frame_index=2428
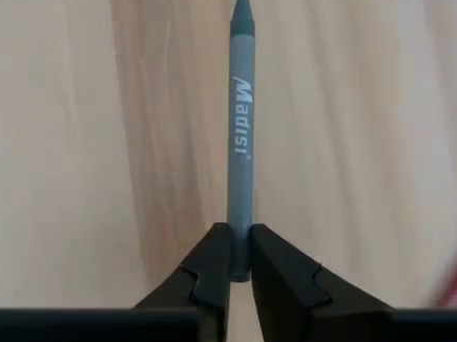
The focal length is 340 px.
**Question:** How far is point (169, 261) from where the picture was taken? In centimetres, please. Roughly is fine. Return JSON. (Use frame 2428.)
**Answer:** {"value_cm": 14}

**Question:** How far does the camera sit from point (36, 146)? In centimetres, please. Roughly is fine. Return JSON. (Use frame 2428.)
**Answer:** {"value_cm": 14}

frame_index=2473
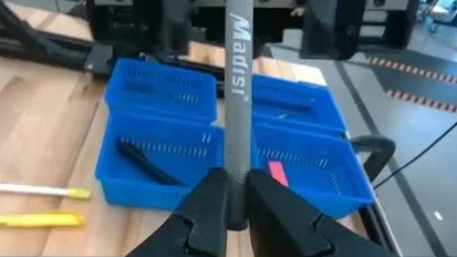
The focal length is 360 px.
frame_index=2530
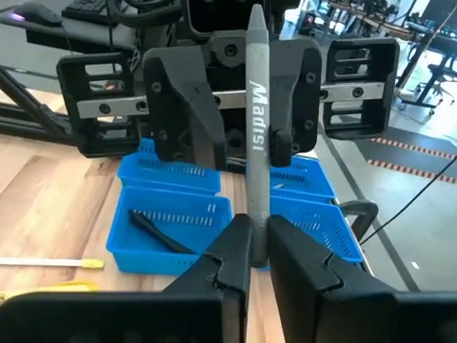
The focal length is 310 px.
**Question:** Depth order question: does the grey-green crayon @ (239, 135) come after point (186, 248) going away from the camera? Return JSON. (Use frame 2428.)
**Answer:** {"value": false}

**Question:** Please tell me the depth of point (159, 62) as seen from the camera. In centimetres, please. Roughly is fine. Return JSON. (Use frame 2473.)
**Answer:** {"value_cm": 62}

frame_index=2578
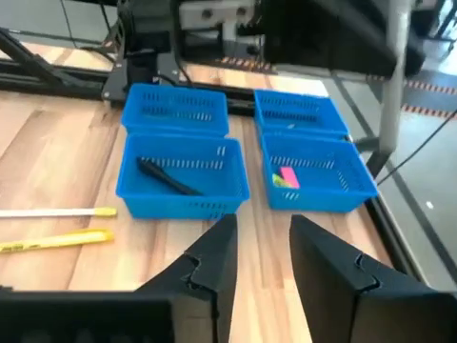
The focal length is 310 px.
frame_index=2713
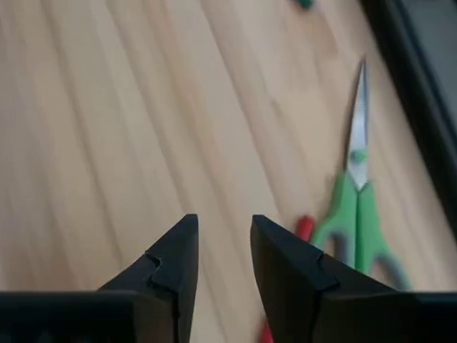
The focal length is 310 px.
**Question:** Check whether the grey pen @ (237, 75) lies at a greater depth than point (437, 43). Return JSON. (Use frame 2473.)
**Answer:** {"value": false}

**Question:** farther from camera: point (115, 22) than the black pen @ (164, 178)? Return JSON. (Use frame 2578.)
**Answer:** {"value": true}

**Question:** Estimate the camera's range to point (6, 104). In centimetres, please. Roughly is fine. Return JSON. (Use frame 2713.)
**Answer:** {"value_cm": 14}

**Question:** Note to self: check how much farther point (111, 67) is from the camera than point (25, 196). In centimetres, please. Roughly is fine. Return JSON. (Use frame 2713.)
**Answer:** {"value_cm": 3}

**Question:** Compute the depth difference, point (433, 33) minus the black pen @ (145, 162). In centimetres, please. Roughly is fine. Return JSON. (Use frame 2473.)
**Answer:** {"value_cm": 369}

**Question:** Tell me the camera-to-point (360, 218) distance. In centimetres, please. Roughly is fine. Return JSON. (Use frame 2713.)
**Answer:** {"value_cm": 21}

